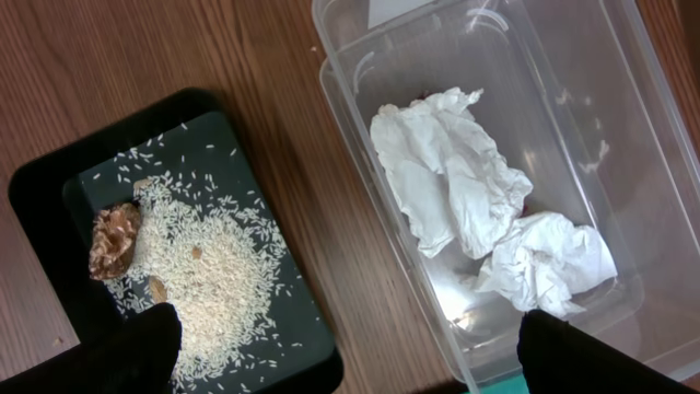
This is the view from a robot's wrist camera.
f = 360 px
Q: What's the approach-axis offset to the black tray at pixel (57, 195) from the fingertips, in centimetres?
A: 21 cm
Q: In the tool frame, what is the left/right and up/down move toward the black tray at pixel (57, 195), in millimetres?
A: 261 mm left and 63 mm down
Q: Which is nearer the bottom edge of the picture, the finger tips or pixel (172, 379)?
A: pixel (172, 379)
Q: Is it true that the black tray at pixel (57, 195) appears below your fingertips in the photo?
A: no
